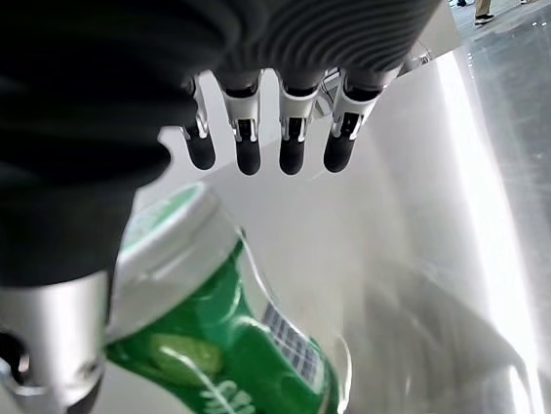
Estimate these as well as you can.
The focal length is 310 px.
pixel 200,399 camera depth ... 9 cm.
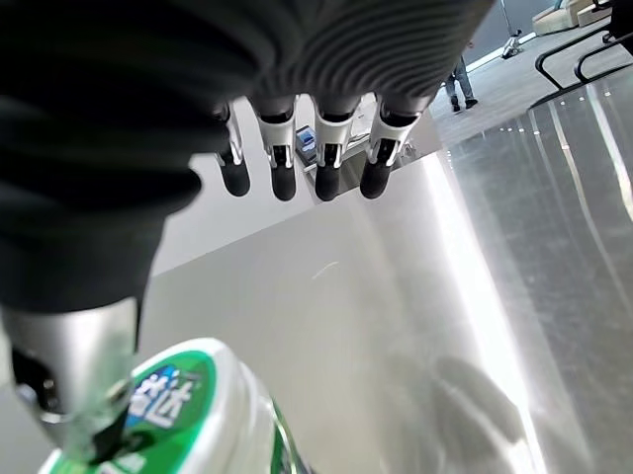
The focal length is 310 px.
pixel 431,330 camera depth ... 22 cm.
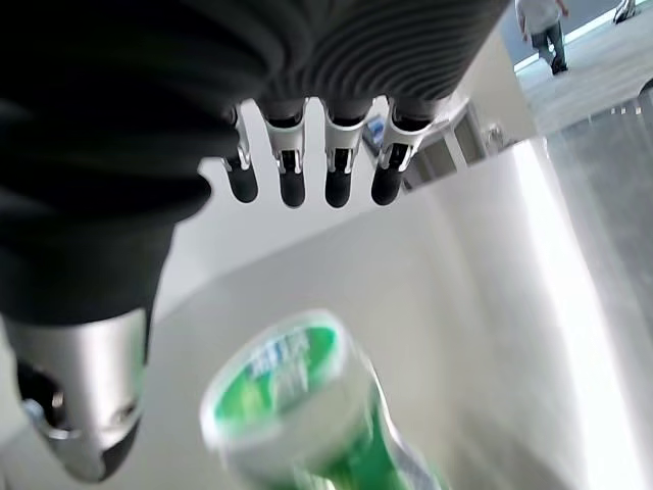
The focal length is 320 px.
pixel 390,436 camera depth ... 13 cm.
